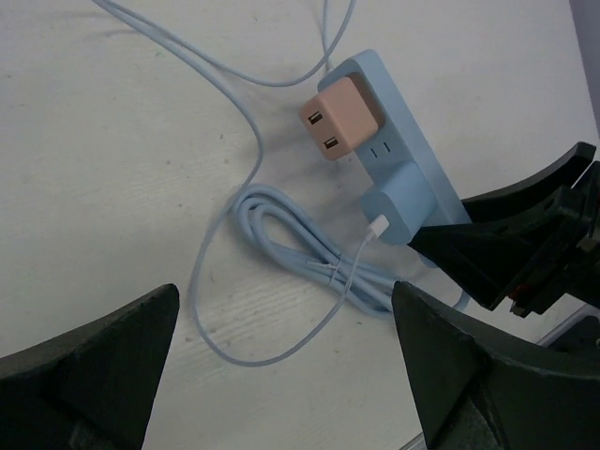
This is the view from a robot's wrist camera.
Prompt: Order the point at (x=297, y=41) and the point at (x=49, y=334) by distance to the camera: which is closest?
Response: the point at (x=49, y=334)

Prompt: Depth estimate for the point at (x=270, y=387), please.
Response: 28.0 centimeters

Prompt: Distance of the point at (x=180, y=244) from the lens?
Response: 25.5 centimeters

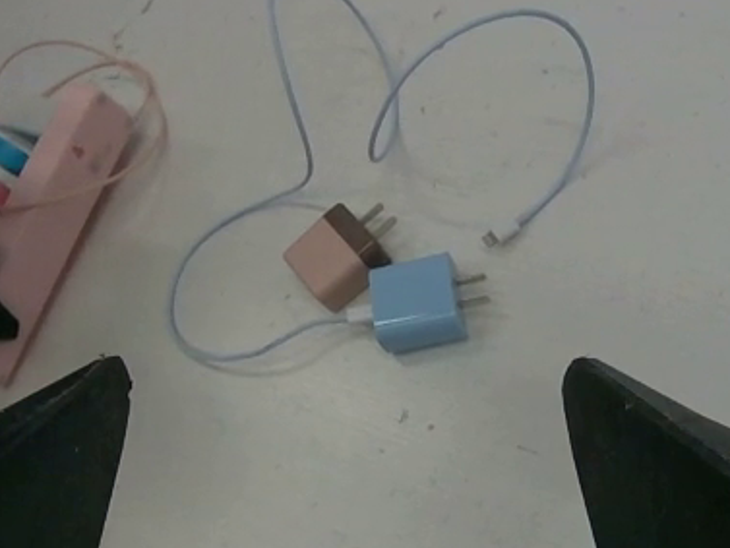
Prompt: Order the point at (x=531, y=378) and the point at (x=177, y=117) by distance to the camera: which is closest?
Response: the point at (x=531, y=378)

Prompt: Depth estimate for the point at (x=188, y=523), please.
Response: 39.6 centimeters

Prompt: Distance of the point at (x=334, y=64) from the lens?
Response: 49.8 centimeters

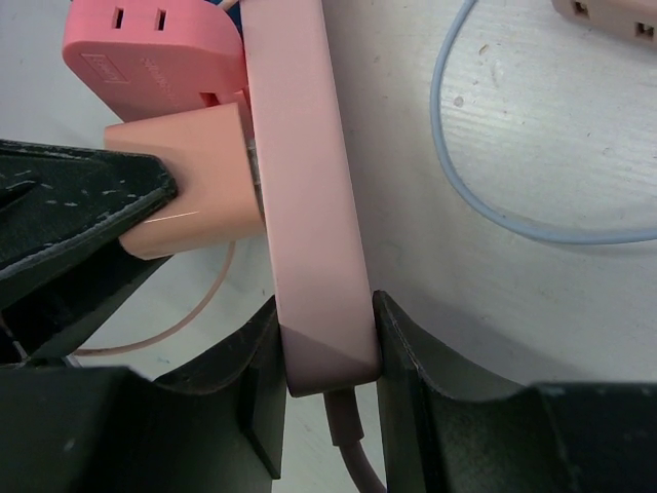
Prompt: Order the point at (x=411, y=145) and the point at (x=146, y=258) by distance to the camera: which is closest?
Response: the point at (x=146, y=258)

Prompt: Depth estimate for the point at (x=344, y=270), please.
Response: 11.3 centimeters

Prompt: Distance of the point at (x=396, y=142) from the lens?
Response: 16.3 centimeters

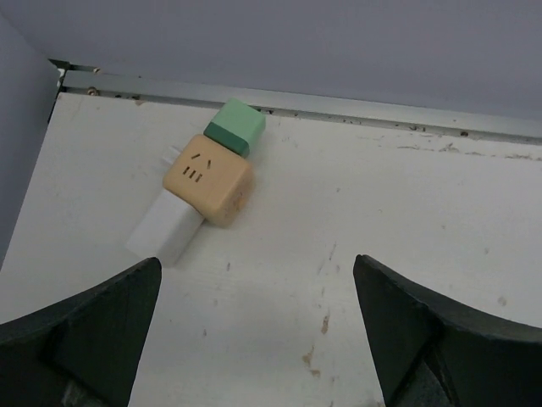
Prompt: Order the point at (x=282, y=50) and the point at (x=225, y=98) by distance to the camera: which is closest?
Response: the point at (x=282, y=50)

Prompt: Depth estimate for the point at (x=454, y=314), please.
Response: 8.0 centimeters

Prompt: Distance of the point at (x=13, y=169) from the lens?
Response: 34.6 centimeters

